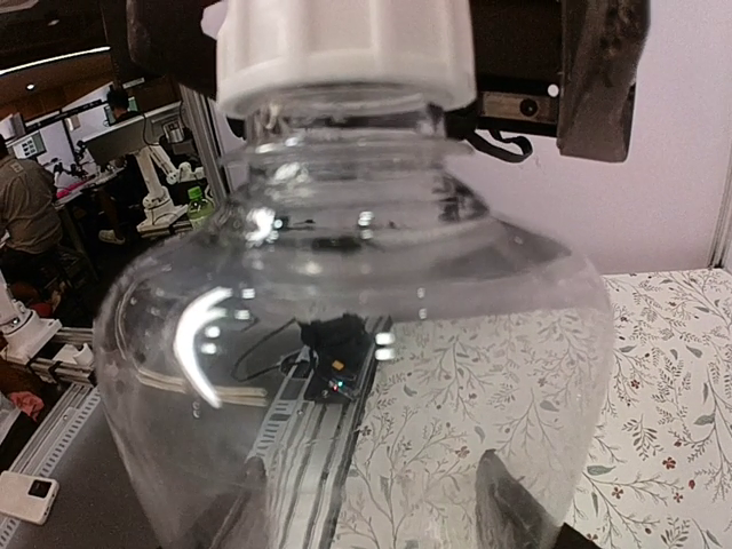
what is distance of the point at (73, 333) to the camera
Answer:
Roughly 0.728 metres from the viewpoint.
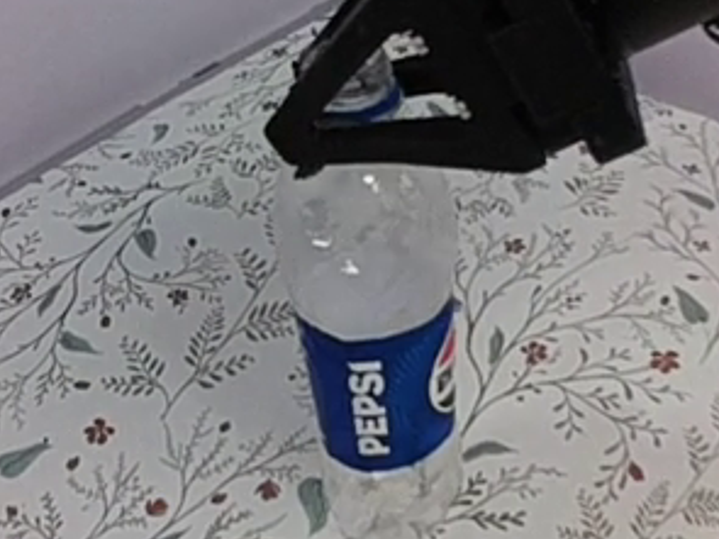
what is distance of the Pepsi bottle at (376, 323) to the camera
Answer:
Roughly 0.275 metres from the viewpoint.
